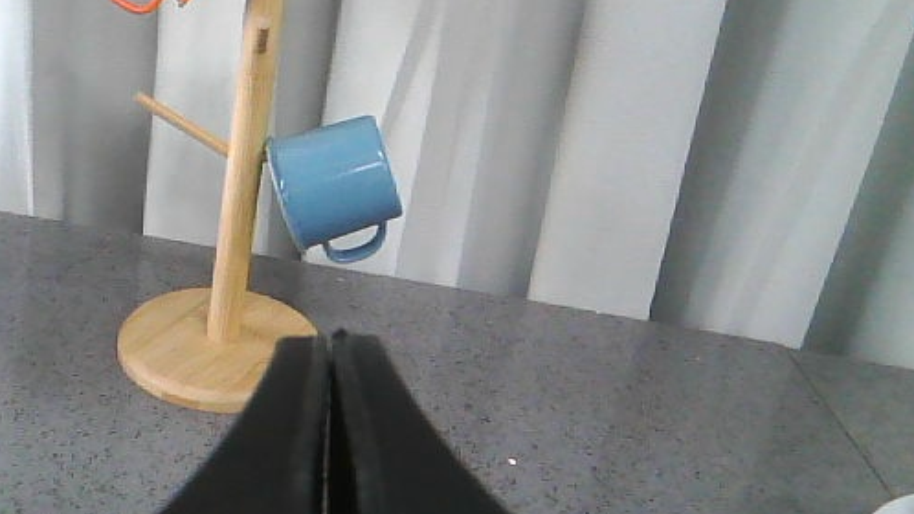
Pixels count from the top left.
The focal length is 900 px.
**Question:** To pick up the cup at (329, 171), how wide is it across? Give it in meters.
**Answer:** 0.068 m

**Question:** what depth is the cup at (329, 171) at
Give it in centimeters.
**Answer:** 51.7 cm

